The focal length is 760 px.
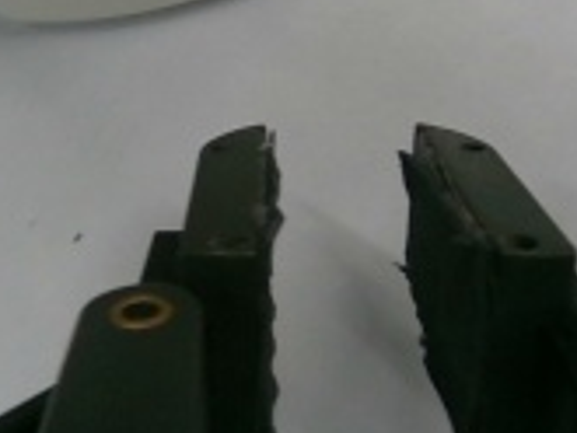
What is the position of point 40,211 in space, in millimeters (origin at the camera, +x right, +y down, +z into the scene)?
(-46, -1, 139)

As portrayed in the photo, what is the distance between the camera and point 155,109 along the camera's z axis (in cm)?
14.5

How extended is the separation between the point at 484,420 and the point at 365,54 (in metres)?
0.084

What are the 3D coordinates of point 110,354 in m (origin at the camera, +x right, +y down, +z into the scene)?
(-0.015, 0.012, 0.066)

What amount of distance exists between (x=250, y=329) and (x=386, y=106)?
75 millimetres

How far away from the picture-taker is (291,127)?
0.141m

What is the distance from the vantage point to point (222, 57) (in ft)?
0.487

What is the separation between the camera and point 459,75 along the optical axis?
0.463ft

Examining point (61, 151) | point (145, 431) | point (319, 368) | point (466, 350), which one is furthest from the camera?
point (61, 151)

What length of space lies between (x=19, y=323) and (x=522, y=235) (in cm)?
9.0

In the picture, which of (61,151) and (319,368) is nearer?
(319,368)

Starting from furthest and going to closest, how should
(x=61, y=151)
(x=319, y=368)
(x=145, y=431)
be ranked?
(x=61, y=151) > (x=319, y=368) > (x=145, y=431)

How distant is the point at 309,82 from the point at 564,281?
81mm

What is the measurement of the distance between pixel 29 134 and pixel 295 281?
6.0cm

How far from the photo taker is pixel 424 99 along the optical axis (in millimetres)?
140

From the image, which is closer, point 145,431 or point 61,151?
point 145,431

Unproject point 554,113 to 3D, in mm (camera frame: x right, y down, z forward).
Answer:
(48, -19, 136)

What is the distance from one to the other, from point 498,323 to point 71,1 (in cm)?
10.7

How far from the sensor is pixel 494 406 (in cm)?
7.8

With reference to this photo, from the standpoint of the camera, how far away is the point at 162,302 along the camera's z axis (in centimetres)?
7.2

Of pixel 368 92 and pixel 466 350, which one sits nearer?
pixel 466 350

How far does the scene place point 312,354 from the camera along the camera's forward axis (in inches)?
4.90

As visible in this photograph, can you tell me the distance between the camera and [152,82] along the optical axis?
0.148 m
